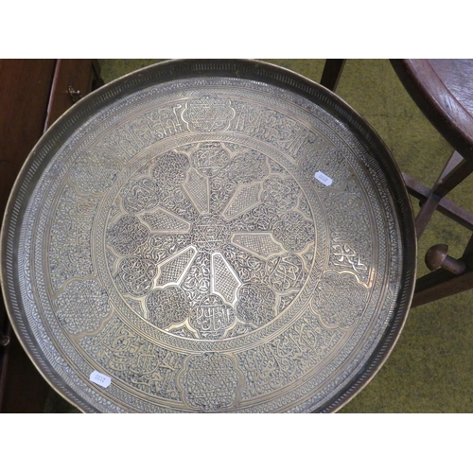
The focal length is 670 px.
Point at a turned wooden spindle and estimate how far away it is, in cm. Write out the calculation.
Pixel: (444, 260)
Edges: (426, 253), (464, 270)
Size in pixels = sqrt((464 - 426)^2 + (270 - 253)^2) = 42 px
Real size: about 6.5 cm
Distance from the camera = focal length * real size / size in pixels = 670 * 6.5 / 42 = 103.7 cm
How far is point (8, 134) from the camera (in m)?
1.104
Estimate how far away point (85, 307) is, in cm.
101.4
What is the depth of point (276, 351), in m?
0.995
